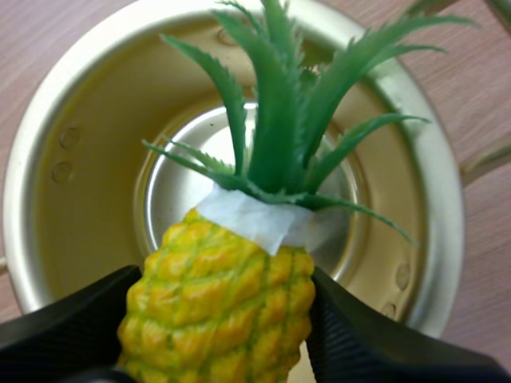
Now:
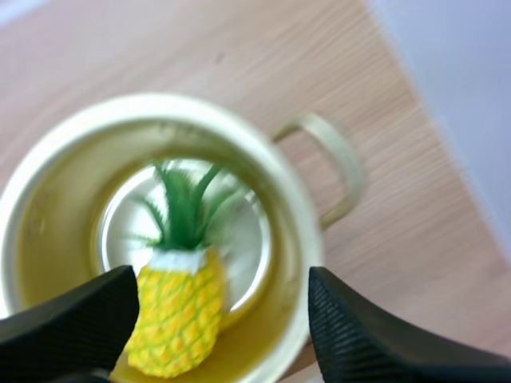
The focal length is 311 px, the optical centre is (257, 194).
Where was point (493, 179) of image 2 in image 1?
out of view
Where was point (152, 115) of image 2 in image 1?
[197, 12]
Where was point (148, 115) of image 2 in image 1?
[193, 13]
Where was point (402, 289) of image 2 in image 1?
out of view
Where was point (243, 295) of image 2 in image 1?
hidden
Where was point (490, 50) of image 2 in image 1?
out of view
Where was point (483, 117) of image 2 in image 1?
out of view
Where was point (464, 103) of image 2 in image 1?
out of view
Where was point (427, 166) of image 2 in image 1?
out of view
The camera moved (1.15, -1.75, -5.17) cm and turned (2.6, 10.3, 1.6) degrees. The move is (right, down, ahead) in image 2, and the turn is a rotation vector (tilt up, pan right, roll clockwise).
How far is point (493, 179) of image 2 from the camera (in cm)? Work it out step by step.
In image 1: out of view, so can't triangulate
Estimated depth ≈ 21.0 cm
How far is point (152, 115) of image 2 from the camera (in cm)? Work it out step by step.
In image 1: (197, 12)
Lens distortion: small
Without the rotation = (197, 12) rotated by (-2.6, -10.3, -1.6) degrees = (134, 24)
Parallax in y = 24 - 115 = -91 px
Pixels from centre = 24 - 194 = -170 px
Depth = (focal length * move down - pixels from centre * move ahead) / parallax = (311 * (-1.75) - (-170) * (-5.17)) / (-91) = (-544.25 - 878.9) / (-91) = -1423.15 / (-91) = 15.6 cm
